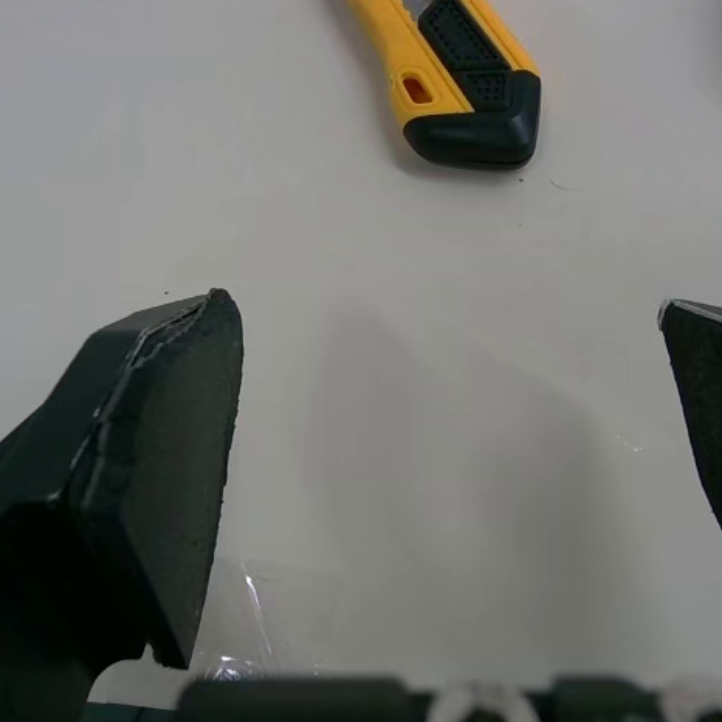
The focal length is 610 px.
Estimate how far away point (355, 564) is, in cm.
12.4
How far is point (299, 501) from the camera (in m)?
0.130
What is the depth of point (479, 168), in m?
0.163
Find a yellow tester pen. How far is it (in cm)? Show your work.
Location: (464, 78)
Edge pixels: (389, 93), (515, 40)
Size in pixels = √((515 − 389)² + (93 − 40)²) = 137 px
True size ≈ 3.7 cm
Distance from the camera = focal length × true size ÷ size in pixels = 610 × 3.7 ÷ 137 = 16.5 cm
